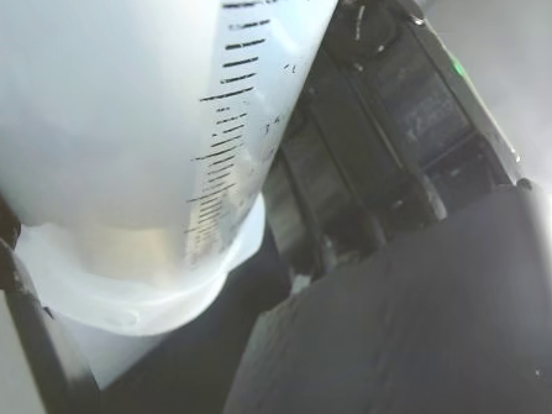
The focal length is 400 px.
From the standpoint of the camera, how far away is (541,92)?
13.55 inches

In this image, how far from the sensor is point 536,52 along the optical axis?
12.97 inches

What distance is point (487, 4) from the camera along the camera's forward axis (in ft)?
1.068

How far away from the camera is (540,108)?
35.1 centimetres

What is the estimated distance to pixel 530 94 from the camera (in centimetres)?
34.9

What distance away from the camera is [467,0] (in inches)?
13.01

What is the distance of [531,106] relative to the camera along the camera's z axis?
35.4 centimetres
